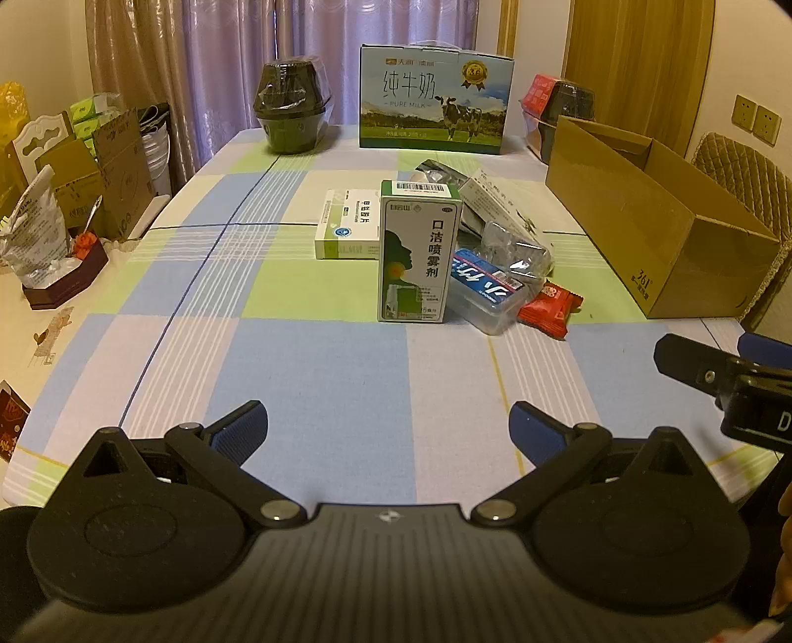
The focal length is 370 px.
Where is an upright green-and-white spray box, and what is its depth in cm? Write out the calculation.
Pixel: (420, 252)
Edges: (379, 251), (454, 254)
Span in pixels = sqrt((454 - 379)^2 + (254 - 251)^2) = 75 px
Actual span ≈ 5.5 cm
Distance from the camera = focal length * actual span / span in pixels = 370 * 5.5 / 75 = 27.1 cm
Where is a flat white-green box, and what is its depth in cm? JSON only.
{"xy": [347, 225], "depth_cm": 37.5}
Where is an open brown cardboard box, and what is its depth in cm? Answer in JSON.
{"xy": [659, 223], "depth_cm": 29.8}
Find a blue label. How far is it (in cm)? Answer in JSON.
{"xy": [488, 292], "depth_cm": 29.9}
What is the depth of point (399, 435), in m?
0.230
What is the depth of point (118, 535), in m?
0.042
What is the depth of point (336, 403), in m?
0.245
